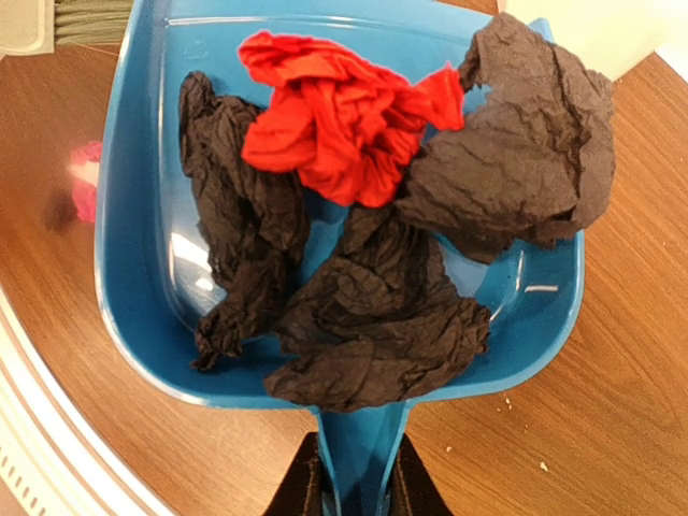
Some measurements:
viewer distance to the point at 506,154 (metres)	0.06
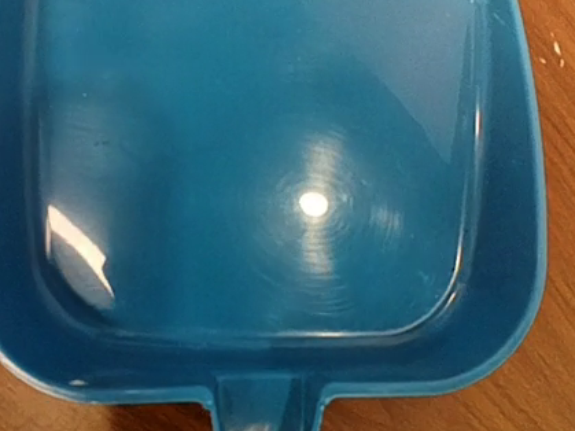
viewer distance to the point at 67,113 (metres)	0.09
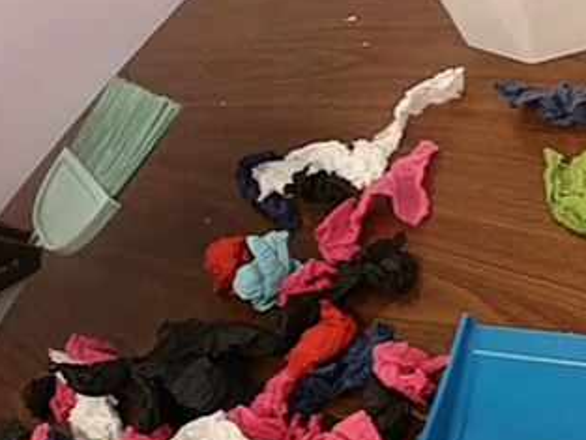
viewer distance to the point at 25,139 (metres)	0.77
